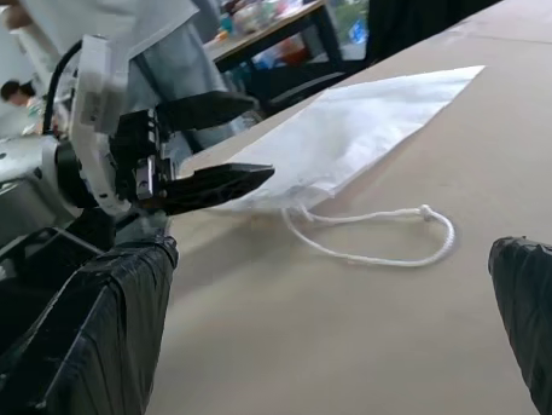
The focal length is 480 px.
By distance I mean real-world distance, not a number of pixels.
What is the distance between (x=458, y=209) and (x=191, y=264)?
0.673ft

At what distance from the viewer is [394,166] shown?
0.37 metres

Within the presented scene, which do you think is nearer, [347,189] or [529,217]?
[529,217]

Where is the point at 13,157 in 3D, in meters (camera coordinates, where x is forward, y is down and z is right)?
(0.322, -0.033, -0.176)

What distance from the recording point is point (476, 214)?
0.27m

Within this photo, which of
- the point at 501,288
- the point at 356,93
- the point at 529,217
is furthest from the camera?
the point at 356,93

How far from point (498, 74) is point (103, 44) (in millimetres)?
343

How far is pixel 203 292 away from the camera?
1.109 feet

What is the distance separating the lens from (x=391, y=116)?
0.45 meters

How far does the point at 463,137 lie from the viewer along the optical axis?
36.2 cm

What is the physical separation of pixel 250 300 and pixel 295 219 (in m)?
0.09

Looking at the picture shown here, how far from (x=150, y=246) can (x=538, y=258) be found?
73mm

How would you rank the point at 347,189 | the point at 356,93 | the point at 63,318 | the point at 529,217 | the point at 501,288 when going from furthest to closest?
the point at 356,93, the point at 347,189, the point at 529,217, the point at 501,288, the point at 63,318

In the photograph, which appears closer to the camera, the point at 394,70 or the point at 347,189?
the point at 347,189

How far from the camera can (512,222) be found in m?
0.25

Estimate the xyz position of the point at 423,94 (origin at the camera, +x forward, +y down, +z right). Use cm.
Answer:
(46.4, -11.0, 14.4)

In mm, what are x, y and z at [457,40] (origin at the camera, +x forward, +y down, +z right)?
(572, -202, 219)

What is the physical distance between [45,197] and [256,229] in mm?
153

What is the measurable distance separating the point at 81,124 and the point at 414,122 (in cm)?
27.3

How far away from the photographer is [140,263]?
0.08 metres

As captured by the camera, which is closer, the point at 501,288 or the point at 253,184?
the point at 501,288

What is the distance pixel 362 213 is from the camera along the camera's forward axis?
1.087 feet

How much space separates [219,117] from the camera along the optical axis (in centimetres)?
35.5
